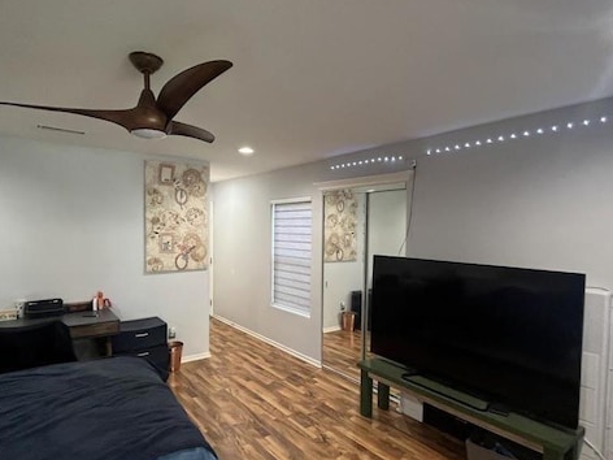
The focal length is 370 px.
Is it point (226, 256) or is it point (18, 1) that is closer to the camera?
point (18, 1)

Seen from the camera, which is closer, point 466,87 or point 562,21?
point 562,21

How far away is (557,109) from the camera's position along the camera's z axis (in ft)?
8.60

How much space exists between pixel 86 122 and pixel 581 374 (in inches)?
160

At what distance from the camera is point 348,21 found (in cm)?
155

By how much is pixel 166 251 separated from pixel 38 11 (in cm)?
325

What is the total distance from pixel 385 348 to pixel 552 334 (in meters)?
1.34

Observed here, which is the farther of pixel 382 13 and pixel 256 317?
pixel 256 317

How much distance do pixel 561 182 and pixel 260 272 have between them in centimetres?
397

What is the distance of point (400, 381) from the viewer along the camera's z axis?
2.98m

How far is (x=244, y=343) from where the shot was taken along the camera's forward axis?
17.6 feet

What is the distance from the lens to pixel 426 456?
109 inches

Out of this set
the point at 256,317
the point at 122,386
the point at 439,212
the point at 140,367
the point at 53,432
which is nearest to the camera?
the point at 53,432

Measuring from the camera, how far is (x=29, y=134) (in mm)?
3464

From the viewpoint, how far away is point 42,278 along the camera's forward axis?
370 centimetres

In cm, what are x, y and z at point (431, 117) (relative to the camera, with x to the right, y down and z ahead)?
(95, -85, 286)

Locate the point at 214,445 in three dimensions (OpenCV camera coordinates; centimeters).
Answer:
(-73, 170, 280)

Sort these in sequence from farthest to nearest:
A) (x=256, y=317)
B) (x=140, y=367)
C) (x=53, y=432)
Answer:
(x=256, y=317), (x=140, y=367), (x=53, y=432)

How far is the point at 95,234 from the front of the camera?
158 inches

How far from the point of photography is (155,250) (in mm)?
4367

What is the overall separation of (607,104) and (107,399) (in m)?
3.53

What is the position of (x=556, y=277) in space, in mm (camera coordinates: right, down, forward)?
(1573, 305, 2369)

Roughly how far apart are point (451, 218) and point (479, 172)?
1.44ft
